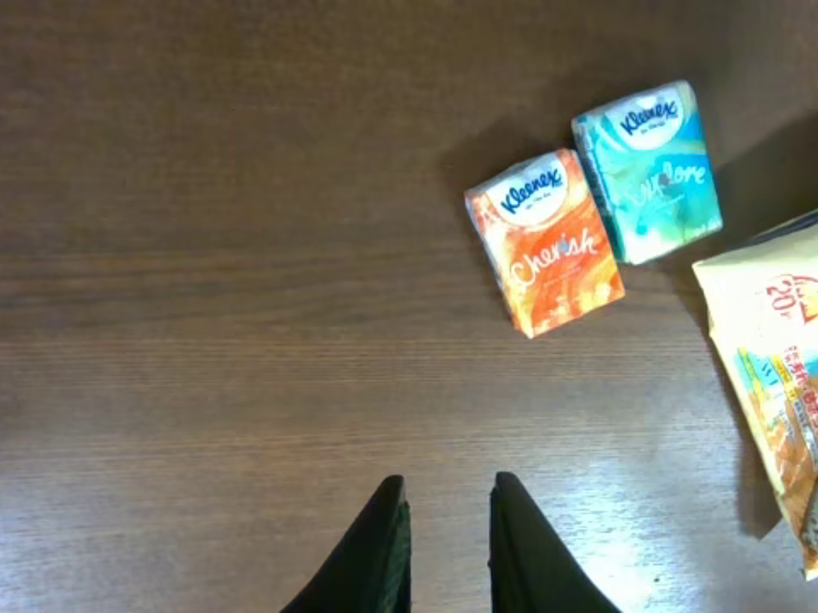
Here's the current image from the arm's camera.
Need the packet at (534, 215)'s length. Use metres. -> 0.077 metres
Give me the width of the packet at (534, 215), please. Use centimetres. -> 5.4 centimetres
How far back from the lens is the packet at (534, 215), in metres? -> 0.251 metres
